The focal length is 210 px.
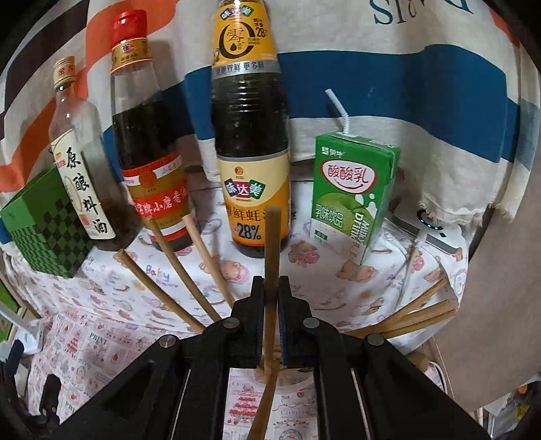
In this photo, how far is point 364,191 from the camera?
14.8 centimetres

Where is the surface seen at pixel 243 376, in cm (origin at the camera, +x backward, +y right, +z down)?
(-22.4, -3.6, 19.7)

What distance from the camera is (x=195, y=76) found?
0.129m

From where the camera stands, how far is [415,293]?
220mm

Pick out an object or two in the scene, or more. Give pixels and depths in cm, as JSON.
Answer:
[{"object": "oyster sauce bottle", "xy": [252, 142], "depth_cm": 13.3}]

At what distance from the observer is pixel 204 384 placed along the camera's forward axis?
0.156 feet

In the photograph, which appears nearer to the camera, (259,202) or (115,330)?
(259,202)

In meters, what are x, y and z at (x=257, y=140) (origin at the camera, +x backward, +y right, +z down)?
(-0.133, -0.009, -0.060)

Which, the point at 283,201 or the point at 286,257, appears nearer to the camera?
the point at 283,201

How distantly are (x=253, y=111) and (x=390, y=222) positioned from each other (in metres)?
0.194

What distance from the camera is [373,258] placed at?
191mm

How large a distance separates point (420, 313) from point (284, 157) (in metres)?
0.145

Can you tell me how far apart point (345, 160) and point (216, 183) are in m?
0.171

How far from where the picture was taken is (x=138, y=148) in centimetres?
14.5

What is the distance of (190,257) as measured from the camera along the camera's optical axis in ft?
0.671

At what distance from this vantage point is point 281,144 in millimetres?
142

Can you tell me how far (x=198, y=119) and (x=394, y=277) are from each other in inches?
10.11

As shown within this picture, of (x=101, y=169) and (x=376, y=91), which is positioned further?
(x=101, y=169)
